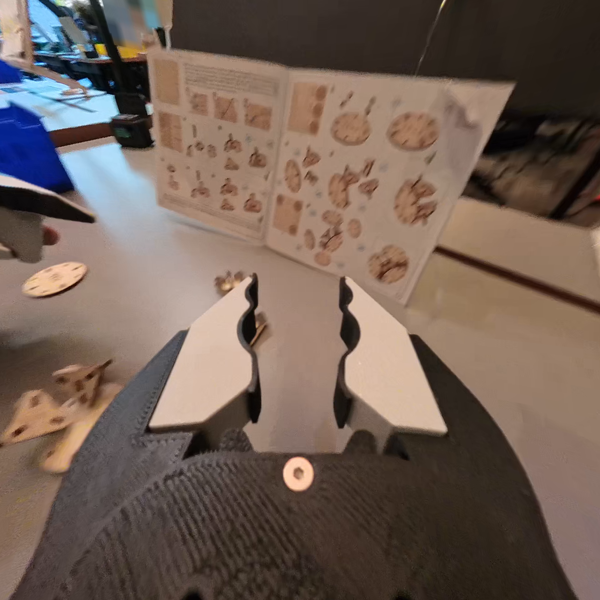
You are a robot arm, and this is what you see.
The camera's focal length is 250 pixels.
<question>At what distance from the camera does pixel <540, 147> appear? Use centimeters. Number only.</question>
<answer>238.6</answer>
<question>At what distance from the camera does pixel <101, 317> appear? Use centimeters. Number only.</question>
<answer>23.6</answer>
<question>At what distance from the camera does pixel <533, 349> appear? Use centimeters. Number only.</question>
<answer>21.0</answer>
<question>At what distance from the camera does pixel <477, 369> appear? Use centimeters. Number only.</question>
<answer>19.8</answer>
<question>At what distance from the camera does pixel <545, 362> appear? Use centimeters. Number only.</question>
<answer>20.3</answer>
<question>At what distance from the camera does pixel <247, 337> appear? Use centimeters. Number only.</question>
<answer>10.5</answer>
